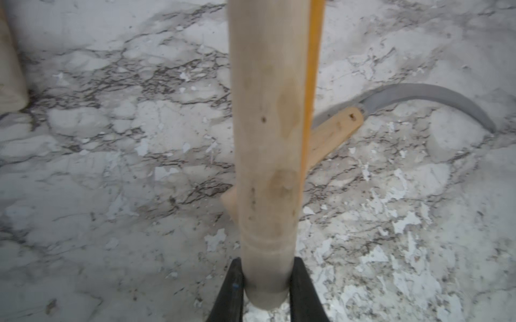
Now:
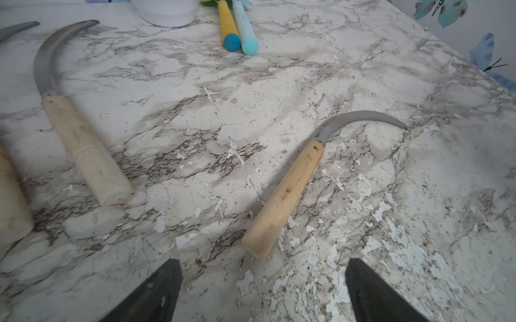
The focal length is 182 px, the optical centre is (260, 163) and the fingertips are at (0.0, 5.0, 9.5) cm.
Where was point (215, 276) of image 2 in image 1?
[185, 221]
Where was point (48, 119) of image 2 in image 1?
out of view
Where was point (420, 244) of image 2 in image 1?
[438, 277]
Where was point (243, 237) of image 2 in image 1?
[224, 193]
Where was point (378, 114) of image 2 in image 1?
[461, 98]
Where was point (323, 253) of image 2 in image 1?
[313, 243]
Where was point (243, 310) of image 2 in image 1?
[204, 265]
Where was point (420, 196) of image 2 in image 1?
[467, 223]
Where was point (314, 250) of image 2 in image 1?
[303, 235]
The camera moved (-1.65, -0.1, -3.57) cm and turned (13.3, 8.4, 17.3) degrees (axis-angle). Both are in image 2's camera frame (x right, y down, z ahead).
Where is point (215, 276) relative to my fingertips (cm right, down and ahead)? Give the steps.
Match in image 1: (185, 221)
Lens distortion: small
With the camera's turn undone = (185, 221) rotated by (-13.3, -8.4, -17.3) degrees = (172, 308)
Parallax in x = 172 - 215 = -43 px
Pixels from centre = 172 - 260 = -88 px
Depth = (focal length * move right - pixels from centre * move ahead) / parallax = (182 * (-1.65) - (-88) * (-3.57)) / (-43) = (-300.3 - 314.16) / (-43) = -614.46 / (-43) = 14.3 cm
Right of the camera: about -3.6 cm
Down from the camera: about 8.3 cm
Offset = (right, down, depth) - fingertips = (-3.6, 8.3, 14.3) - (0.0, 5.0, 9.5) = (-3.6, 3.3, 4.8) cm
Between the fingers? no
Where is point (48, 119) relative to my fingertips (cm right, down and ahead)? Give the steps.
Match in image 1: out of view, so can't triangulate
Depth: about 16.8 cm
Right of the camera: about -19.7 cm
Down from the camera: about -3.9 cm
Offset = (right, down, depth) - fingertips = (-19.7, -3.9, 16.8) - (0.0, 5.0, 9.5) = (-19.7, -8.9, 7.3) cm
Between the fingers? no
